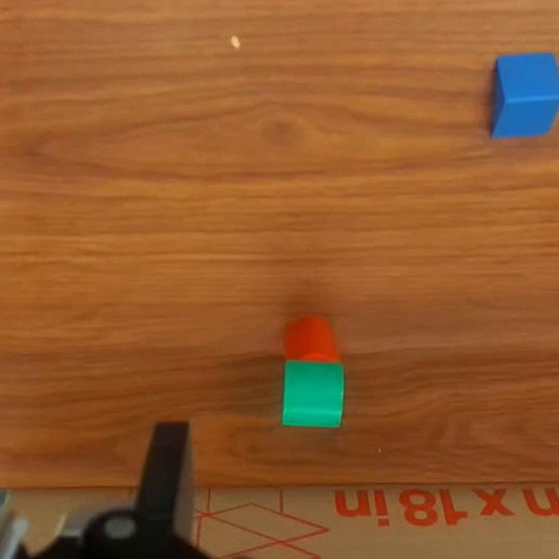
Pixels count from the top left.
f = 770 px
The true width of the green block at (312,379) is 2.9cm.
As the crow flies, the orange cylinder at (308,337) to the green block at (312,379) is 5.0cm.
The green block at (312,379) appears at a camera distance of 38.3cm.
